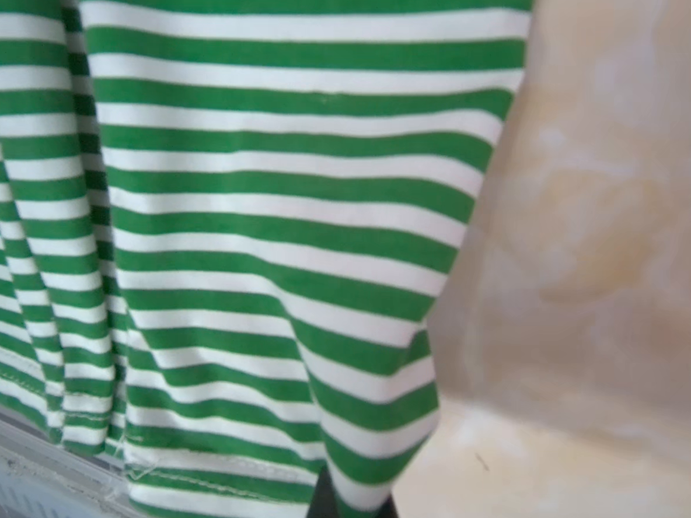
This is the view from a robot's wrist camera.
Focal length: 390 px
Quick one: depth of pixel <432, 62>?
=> 0.071m
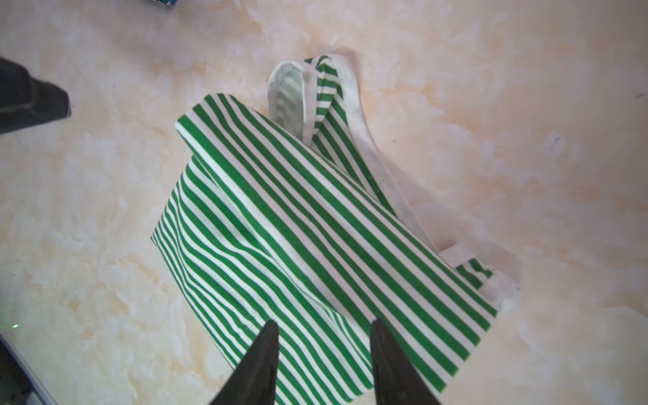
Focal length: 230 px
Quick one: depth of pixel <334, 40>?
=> 0.183m
